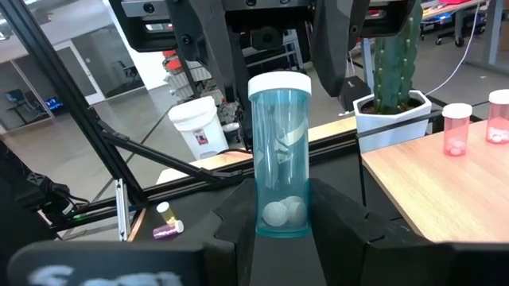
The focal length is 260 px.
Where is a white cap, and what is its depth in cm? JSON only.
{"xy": [276, 79], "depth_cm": 10.2}
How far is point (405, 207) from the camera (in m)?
0.275
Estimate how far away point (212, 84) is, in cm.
289.2
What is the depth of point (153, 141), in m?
3.521
